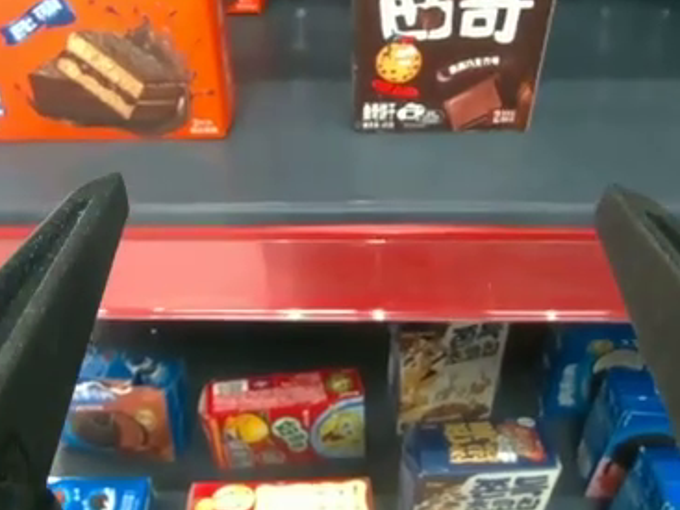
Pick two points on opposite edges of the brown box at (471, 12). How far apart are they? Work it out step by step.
Actual span: about 8.9 cm
Edge pixels: (356, 12), (551, 12)
Span in pixels = 551 - 356 = 195 px
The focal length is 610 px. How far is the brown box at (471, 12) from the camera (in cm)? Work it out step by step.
Depth = focal length * actual span / span in pixels = 610 * 8.9 / 195 = 27.8 cm
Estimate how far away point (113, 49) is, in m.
0.28
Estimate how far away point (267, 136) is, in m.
0.31
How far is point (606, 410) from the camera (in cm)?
53.5
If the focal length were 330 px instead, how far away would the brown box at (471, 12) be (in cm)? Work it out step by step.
Depth = focal length * actual span / span in pixels = 330 * 8.9 / 195 = 15.1 cm
